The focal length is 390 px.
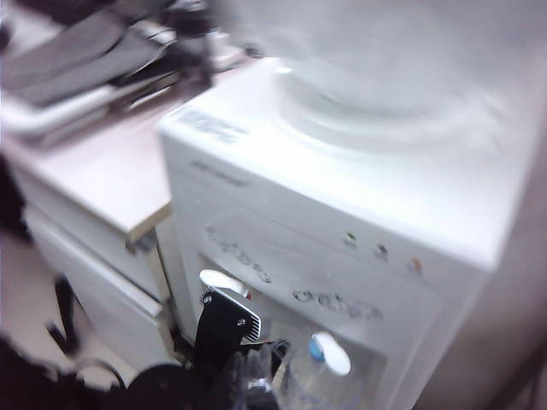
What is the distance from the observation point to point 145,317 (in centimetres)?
69.9

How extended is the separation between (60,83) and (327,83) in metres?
0.612

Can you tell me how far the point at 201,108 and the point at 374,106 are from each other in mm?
163

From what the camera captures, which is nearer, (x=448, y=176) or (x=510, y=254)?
(x=448, y=176)

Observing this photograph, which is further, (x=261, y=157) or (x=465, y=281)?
(x=261, y=157)

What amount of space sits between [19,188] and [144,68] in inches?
13.67

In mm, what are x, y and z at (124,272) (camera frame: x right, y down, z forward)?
(-275, 124, 697)

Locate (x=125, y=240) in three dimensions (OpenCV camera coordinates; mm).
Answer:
(-236, 57, 601)

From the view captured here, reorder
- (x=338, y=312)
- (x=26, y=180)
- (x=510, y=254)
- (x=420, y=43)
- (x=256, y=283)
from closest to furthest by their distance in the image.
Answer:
(x=420, y=43)
(x=338, y=312)
(x=256, y=283)
(x=510, y=254)
(x=26, y=180)

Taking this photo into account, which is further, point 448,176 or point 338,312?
point 338,312

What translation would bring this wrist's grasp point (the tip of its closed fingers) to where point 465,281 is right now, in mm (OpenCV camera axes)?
(129, 13, 156)

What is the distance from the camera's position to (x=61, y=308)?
121.0 centimetres

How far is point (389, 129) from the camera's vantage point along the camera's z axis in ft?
1.021

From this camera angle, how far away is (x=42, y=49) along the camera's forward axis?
784 mm

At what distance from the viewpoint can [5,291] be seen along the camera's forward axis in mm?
1364

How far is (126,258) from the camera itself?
64.5 centimetres

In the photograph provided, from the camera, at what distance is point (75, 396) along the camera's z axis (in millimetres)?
303

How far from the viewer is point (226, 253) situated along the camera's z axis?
39.8cm

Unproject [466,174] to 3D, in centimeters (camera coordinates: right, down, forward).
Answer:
(14.4, -2.2, 29.9)

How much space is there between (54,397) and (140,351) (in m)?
0.667

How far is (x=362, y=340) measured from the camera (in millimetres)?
345

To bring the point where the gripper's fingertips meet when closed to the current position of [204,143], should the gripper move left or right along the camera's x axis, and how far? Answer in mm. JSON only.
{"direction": "left", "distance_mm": 54}

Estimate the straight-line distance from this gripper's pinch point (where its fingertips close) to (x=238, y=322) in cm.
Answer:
26.0

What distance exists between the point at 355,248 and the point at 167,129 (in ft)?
0.646

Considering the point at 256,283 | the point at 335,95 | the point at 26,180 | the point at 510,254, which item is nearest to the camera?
the point at 335,95

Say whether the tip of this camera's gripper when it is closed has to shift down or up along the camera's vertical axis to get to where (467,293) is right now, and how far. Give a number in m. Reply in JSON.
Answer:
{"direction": "down", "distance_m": 0.022}

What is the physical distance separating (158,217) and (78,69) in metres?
0.384
